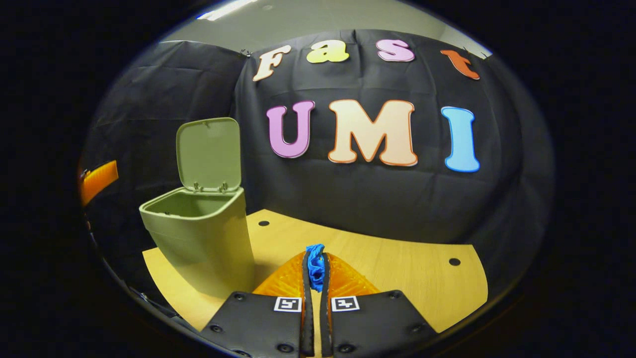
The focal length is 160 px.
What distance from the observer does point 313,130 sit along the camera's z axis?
67.1cm

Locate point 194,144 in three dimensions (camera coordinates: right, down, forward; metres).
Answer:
(-0.283, -0.133, 0.293)

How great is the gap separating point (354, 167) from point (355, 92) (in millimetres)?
372

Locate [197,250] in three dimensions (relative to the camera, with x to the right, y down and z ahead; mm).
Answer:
(-173, 95, 183)

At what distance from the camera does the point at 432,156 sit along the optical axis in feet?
1.526

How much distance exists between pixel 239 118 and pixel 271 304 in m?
1.144

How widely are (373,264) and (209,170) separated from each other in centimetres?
54.3

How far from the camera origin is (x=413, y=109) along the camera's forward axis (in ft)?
1.501

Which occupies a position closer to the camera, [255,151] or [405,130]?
[405,130]

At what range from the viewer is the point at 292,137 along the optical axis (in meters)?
0.728

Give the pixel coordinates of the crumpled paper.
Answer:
(315, 266)

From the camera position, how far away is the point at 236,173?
0.340 metres

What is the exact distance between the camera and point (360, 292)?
77mm

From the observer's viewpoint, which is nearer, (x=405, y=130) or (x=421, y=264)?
(x=421, y=264)

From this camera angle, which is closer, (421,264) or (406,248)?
(421,264)

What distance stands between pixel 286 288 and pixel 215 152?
0.356 metres

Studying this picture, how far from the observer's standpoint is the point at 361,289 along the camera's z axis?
81 millimetres

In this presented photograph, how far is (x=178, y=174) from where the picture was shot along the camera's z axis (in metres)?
0.766

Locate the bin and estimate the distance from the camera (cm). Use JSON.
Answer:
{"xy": [201, 233], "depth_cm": 17.8}
